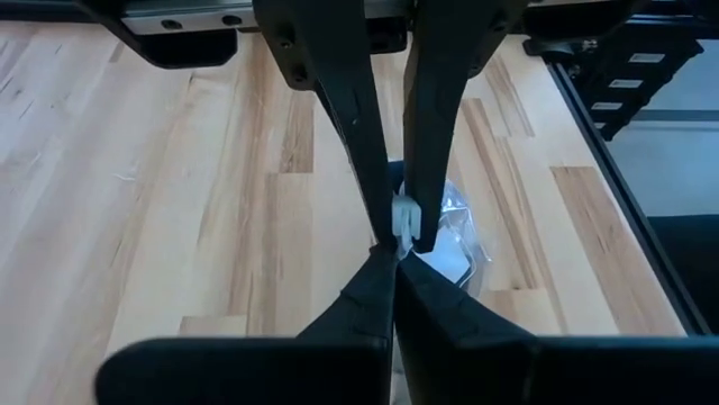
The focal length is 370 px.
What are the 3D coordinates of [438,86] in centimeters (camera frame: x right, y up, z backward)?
(2.1, 3.3, -10.2)

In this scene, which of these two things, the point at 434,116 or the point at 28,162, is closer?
the point at 434,116

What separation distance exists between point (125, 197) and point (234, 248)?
10.7 cm

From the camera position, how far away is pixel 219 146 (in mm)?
334

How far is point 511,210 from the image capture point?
0.314 m

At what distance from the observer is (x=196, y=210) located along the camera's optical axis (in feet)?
0.968

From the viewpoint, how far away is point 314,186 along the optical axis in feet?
1.037

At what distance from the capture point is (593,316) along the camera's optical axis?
26.7 cm

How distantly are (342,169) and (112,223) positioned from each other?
0.622 ft

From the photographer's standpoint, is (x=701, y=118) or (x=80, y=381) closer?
(x=80, y=381)

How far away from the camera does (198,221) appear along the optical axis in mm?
291

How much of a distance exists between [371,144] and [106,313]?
246mm

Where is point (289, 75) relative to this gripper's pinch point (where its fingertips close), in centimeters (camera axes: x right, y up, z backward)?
(-3.6, 6.5, -1.9)

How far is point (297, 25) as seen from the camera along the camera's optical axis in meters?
0.097

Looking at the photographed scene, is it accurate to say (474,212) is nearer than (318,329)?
No

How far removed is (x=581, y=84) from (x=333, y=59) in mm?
560

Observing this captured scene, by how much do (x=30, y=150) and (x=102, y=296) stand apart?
171 millimetres

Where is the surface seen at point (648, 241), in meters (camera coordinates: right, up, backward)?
(0.244, -0.030, -0.306)

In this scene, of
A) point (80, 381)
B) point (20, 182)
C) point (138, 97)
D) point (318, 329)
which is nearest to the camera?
point (318, 329)

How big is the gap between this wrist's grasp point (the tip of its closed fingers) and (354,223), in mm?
190

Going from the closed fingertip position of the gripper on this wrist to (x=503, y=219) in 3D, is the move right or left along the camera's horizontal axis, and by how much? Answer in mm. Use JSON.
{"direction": "right", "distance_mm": 110}

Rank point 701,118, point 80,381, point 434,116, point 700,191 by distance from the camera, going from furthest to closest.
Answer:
point 701,118, point 700,191, point 80,381, point 434,116

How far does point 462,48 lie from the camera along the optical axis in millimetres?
100

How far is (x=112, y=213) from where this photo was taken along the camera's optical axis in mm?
289

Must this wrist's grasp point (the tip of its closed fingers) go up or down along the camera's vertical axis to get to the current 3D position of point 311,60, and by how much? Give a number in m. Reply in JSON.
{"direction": "up", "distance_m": 0.059}

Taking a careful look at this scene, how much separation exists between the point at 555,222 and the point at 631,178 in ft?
4.918

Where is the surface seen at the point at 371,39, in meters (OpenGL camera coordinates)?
(0.004, 0.064, -0.139)
